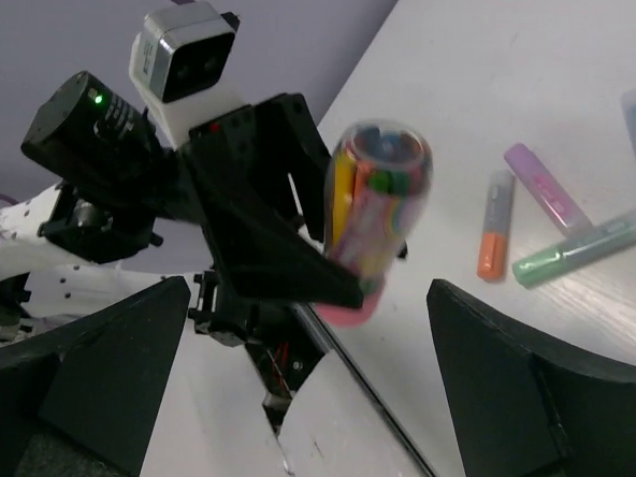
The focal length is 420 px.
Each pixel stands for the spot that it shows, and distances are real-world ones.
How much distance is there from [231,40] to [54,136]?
117 mm

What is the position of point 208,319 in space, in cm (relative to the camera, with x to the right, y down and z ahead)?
(-13.3, 9.9, 51.5)

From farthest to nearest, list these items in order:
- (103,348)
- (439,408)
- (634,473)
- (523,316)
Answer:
(439,408) > (523,316) > (103,348) > (634,473)

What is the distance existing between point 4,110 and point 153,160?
0.513 metres

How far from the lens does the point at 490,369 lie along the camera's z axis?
0.309 feet

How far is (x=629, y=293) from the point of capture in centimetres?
32.6

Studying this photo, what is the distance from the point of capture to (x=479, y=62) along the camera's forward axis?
0.537 m

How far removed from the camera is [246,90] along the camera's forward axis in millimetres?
744

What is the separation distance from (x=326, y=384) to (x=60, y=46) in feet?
1.990

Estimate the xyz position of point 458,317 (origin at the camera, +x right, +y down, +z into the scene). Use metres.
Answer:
(0.039, 0.022, 0.117)

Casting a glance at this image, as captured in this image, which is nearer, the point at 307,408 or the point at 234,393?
the point at 307,408

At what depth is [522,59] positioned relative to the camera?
1.601ft

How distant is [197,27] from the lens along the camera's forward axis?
21.0 centimetres

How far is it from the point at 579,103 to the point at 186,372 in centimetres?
75.2

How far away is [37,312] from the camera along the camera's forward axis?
1.561 feet

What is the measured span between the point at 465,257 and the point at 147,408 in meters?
0.388

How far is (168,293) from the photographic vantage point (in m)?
0.133

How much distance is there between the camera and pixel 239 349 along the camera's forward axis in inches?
27.60

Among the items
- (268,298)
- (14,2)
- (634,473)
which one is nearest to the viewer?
(634,473)

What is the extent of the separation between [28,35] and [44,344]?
685mm

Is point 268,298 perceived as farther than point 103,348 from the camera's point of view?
Yes

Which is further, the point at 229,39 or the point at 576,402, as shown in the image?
the point at 229,39

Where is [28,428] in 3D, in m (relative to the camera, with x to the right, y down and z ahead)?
(-0.049, 0.032, 0.072)
